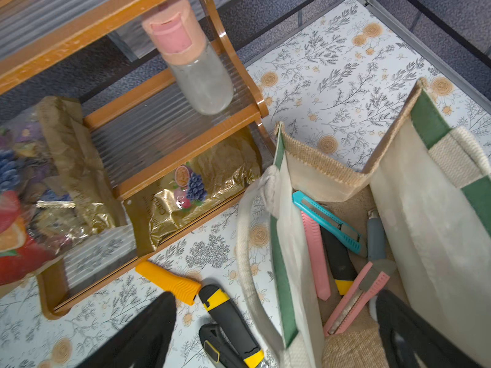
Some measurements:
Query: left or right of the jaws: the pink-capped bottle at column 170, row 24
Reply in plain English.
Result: The pink-capped bottle at column 170, row 24 is positioned to the gripper's left.
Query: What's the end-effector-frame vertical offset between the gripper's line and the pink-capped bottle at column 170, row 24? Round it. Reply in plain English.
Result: In the eye-in-hand camera, the up/down gap between the gripper's aim and the pink-capped bottle at column 170, row 24 is 12 cm up.
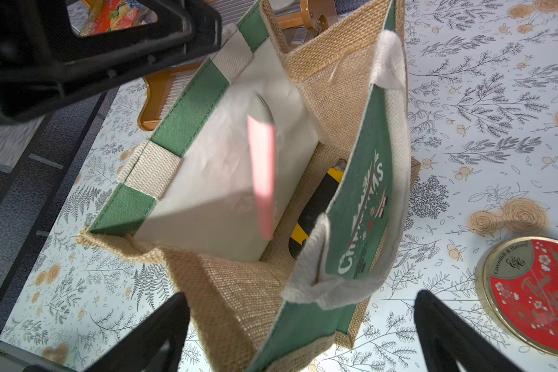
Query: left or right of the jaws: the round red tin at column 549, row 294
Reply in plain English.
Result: The round red tin at column 549, row 294 is positioned to the gripper's right.
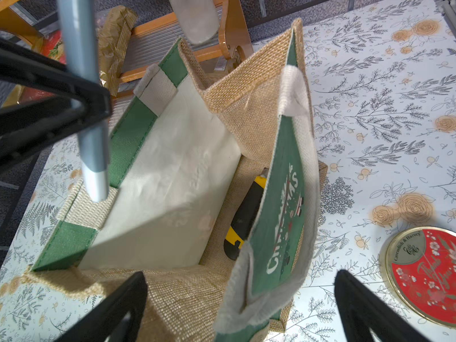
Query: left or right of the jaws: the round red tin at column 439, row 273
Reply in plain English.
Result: The round red tin at column 439, row 273 is positioned to the gripper's right.
